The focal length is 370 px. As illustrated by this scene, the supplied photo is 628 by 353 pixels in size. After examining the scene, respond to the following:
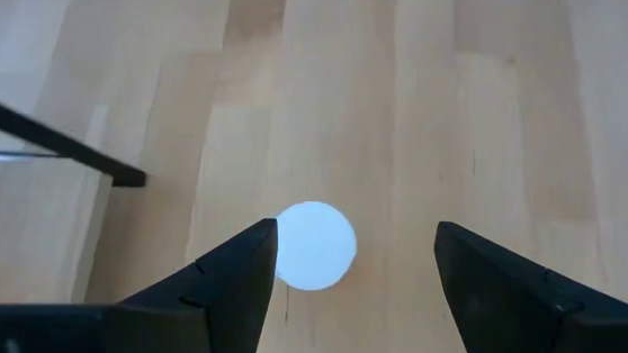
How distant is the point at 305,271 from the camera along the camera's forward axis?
0.18m

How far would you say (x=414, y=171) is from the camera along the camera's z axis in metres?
0.26

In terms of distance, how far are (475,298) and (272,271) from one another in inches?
2.04

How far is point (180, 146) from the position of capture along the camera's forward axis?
279 millimetres

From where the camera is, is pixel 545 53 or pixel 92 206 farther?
pixel 545 53

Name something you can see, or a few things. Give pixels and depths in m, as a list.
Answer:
- cap (315,245): 0.185 m

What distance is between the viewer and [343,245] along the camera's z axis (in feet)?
0.60

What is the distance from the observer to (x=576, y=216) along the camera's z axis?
24.7 cm

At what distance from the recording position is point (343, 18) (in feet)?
0.99

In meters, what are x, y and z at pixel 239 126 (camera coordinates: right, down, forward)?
(-0.057, -0.038, 0.280)

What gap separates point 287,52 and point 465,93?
0.14 meters

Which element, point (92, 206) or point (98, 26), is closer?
point (92, 206)

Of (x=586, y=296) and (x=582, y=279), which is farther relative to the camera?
(x=582, y=279)

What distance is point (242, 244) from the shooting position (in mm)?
87

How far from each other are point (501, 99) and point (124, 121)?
0.959 ft

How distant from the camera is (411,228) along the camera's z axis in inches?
9.90

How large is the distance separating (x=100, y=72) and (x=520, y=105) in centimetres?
33.5

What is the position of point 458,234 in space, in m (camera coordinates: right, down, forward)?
(0.037, 0.015, 0.091)
